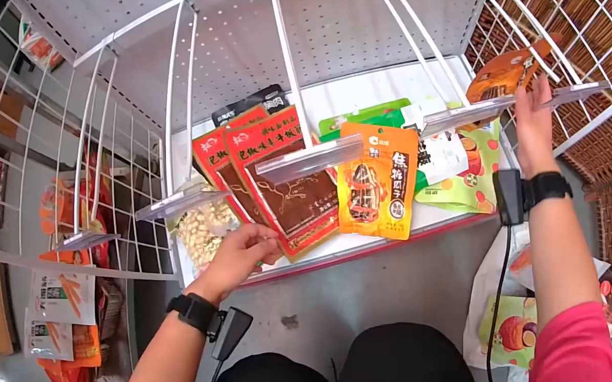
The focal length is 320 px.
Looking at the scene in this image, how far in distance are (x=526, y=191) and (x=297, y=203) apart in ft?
1.169

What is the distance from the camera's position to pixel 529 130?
30.9cm

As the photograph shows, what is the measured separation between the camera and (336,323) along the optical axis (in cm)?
67.0

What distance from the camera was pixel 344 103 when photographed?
611 mm

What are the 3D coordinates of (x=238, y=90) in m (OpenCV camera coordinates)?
(-0.144, -0.199, 0.609)

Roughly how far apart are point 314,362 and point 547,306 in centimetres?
55.9

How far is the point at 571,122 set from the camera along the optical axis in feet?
1.615

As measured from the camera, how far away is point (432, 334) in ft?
1.139

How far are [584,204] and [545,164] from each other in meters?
0.562

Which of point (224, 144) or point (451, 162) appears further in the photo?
point (224, 144)

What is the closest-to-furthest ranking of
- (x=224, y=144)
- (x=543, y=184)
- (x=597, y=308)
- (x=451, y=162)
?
(x=597, y=308) < (x=543, y=184) < (x=451, y=162) < (x=224, y=144)

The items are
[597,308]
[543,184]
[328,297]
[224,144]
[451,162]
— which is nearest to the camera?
[597,308]

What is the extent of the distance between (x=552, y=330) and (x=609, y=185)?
0.586 meters

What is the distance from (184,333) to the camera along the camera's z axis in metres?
0.308

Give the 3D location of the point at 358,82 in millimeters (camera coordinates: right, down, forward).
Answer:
(102, -226, 621)

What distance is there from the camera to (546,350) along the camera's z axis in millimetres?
202

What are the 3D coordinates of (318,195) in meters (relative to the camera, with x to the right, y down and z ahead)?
(0.022, 0.008, 0.544)

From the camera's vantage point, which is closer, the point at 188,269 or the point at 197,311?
the point at 197,311

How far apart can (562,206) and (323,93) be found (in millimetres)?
490

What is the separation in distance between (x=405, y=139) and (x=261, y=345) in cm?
58.0

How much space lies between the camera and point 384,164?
51.5 centimetres

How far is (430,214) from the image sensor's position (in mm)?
518

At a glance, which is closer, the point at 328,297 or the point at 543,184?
the point at 543,184
